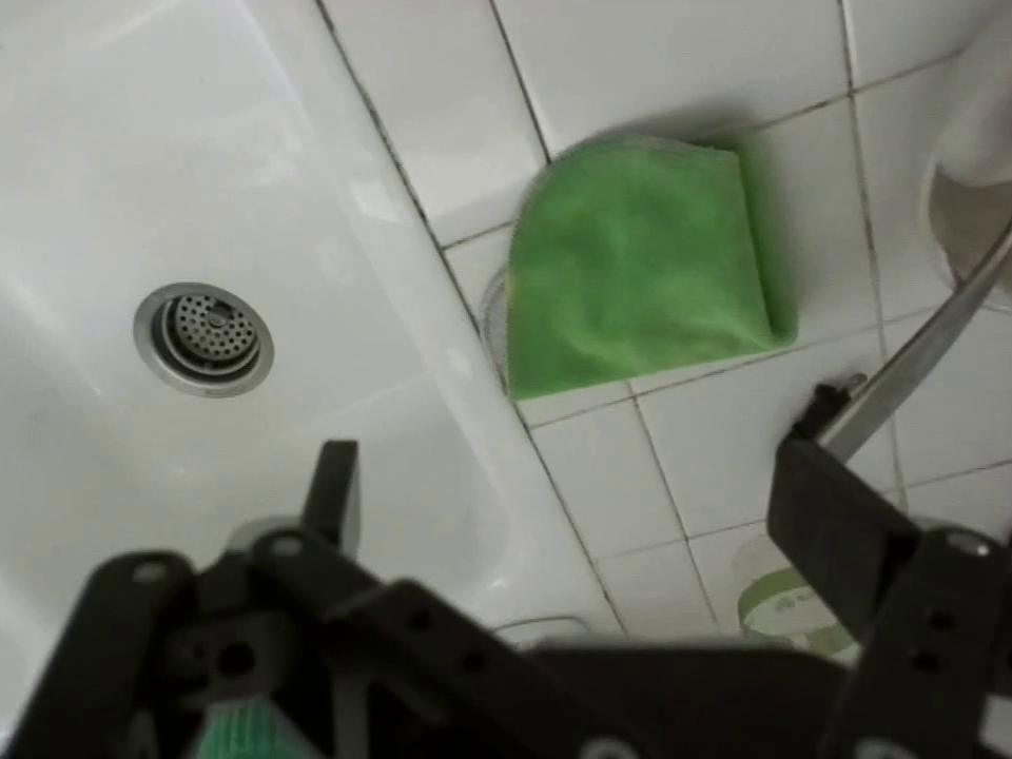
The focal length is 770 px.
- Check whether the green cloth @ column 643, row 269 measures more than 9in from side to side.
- No.
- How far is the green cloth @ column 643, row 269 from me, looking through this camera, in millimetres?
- About 313mm.
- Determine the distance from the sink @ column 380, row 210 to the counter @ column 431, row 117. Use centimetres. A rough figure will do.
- About 4cm.
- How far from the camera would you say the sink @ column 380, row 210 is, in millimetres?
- About 325mm.
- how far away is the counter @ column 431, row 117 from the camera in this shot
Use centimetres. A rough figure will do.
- About 30cm.
